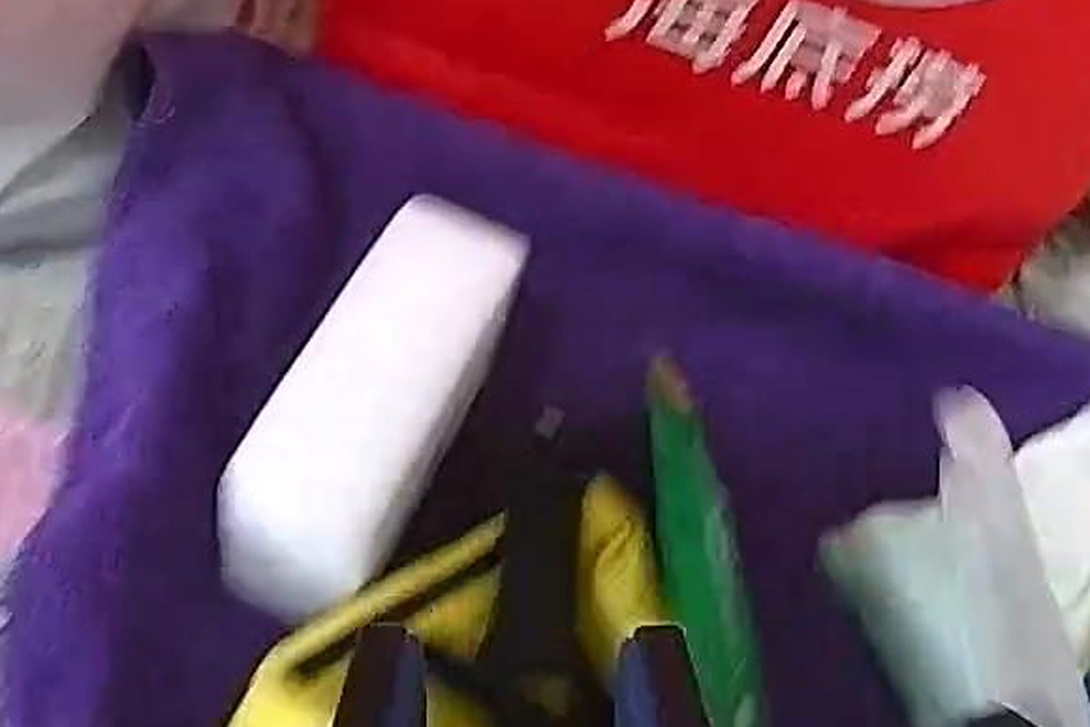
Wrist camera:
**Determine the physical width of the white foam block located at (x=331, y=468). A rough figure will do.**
0.03 m

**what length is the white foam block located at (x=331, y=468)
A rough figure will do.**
0.09 m.

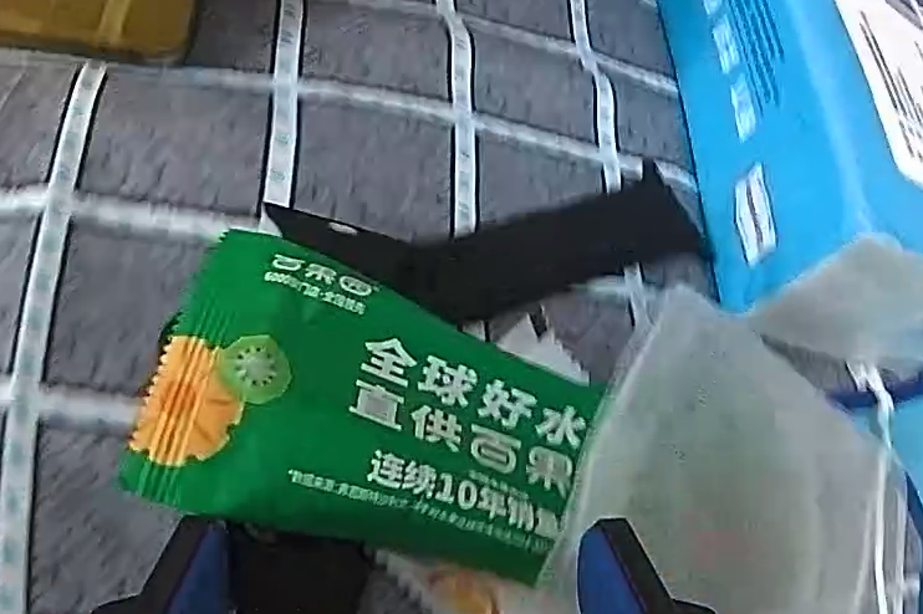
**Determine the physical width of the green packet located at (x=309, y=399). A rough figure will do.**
0.04 m

